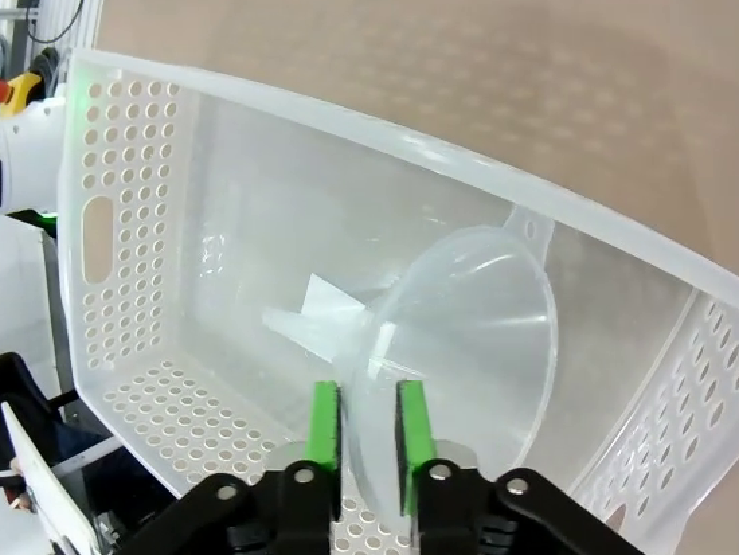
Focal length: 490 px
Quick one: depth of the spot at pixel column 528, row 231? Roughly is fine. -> 17 cm, roughly.
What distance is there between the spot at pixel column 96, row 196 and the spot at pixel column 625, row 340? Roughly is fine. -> approx 25 cm
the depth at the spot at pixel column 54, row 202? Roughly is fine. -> It's 46 cm away.
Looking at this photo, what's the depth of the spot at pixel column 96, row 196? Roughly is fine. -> Close to 22 cm.
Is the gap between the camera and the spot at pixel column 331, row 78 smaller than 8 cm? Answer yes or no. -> No
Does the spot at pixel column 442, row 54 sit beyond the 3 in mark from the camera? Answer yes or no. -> Yes
